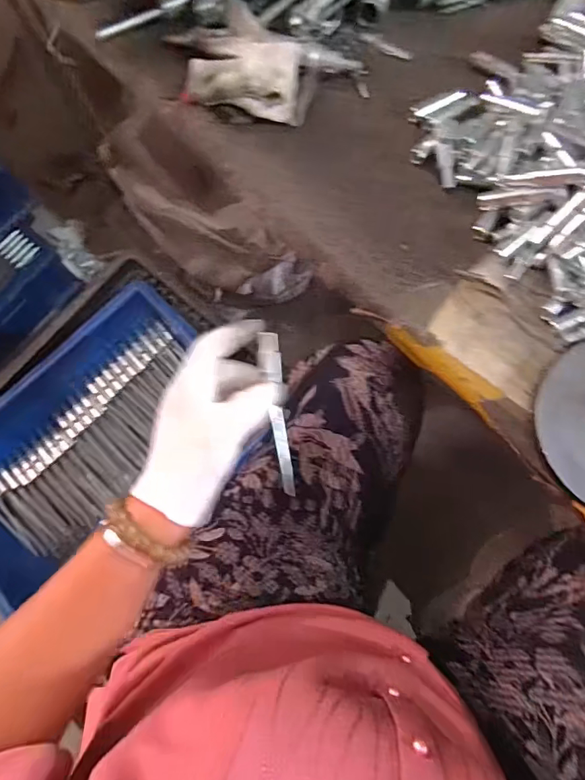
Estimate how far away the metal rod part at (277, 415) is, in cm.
37.5
